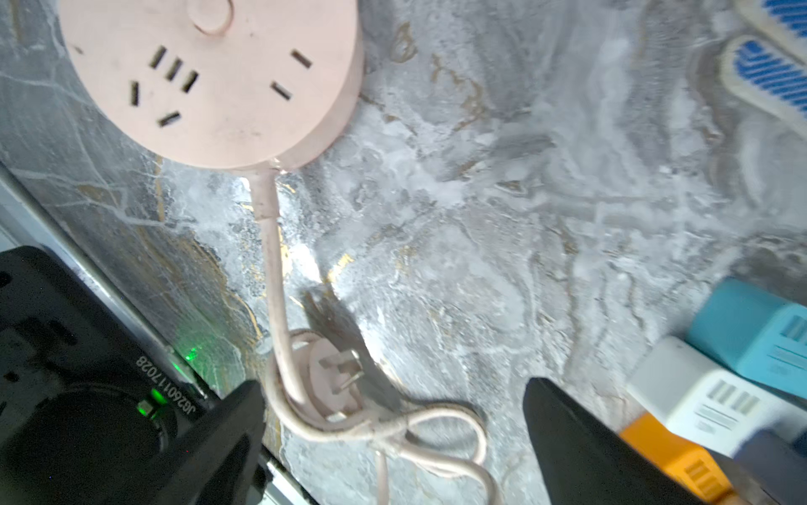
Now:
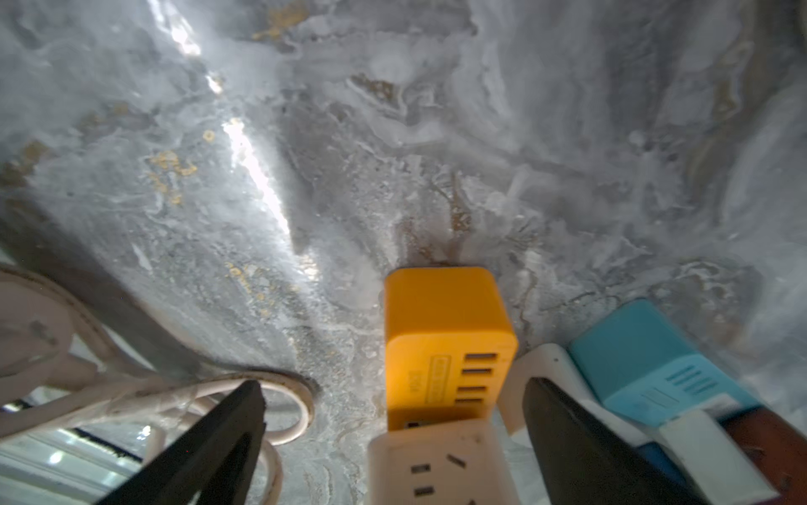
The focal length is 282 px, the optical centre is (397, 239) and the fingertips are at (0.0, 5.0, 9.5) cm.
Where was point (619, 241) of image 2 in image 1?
[685, 235]
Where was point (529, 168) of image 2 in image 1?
[604, 203]
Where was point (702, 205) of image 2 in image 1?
[734, 196]
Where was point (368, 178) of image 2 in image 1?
[509, 233]
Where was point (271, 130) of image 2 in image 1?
[457, 219]
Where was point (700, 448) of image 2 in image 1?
out of view
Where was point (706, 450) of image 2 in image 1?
out of view
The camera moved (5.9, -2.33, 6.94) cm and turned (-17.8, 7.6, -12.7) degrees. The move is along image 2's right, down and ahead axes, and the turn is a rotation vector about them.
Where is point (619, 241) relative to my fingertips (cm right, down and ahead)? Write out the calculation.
Match in image 1: (685, 235)
Lens distortion: small
Without the rotation = (685, 235) rotated by (17.8, -7.6, 12.7) degrees = (625, 206)
Shift in y = 206 - 241 = -35 px
Pixels from centre = 206 - 239 = -33 px
Depth = (focal length * move down - pixels from centre * move ahead) / shift = (282 * (-2.33) - (-33) * 6.94) / (-35) = (-657.06 - (-229.02)) / (-35) = -428.04 / (-35) = 12.2 cm
Right of the camera = (x - centre x) * depth / focal length = (619 - 397) * 12.2 / 282 = 9.6 cm
Down from the camera = (y - centre y) * depth / focal length = (241 - 239) * 12.2 / 282 = 0.1 cm
From the fingertips = (right, down, depth) - fingertips = (9.6, 0.1, 12.2) - (0.0, 5.0, 9.5) = (9.6, -4.9, 2.7) cm
If I closed now, would that point be between the fingertips? no
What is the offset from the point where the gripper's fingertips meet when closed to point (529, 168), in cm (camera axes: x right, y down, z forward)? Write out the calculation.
Match in image 1: (604, 203)
Lens distortion: small
Without the rotation = (604, 203) rotated by (17.8, -7.6, 12.7) degrees = (574, 159)
Shift in x = 574 - 529 = 45 px
Pixels from centre = 574 - 397 = 177 px
Depth = (focal length * move right - pixels from centre * move ahead) / shift = (282 * 5.9 - 177 * 6.94) / 45 = (1663.8 - 1228.38) / 45 = 435.42 / 45 = 9.7 cm
Right of the camera ~ 4.6 cm
Down from the camera ~ -2.2 cm
From the fingertips = (right, down, depth) - fingertips = (4.6, -2.2, 9.7) - (0.0, 5.0, 9.5) = (4.6, -7.2, 0.2) cm
If I closed now, would that point be between the fingertips? no
